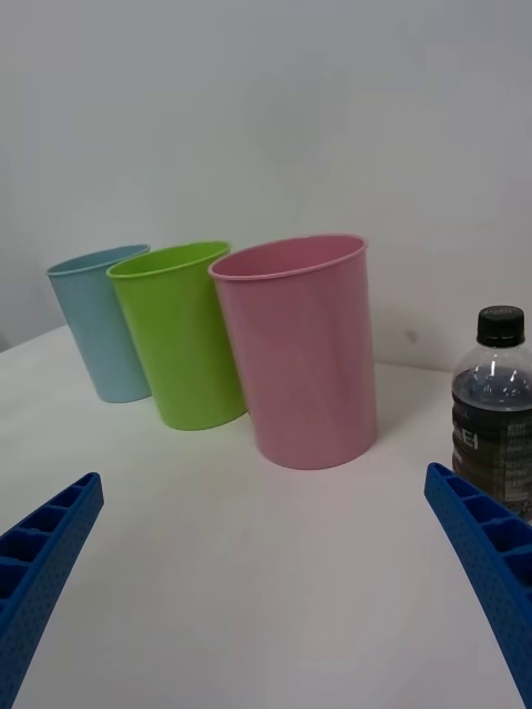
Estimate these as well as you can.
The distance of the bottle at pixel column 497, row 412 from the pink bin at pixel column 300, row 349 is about 17.5 centimeters.
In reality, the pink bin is 14.4 centimeters wide.
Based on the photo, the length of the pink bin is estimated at 26.7 centimeters.
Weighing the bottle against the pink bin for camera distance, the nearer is the bottle.
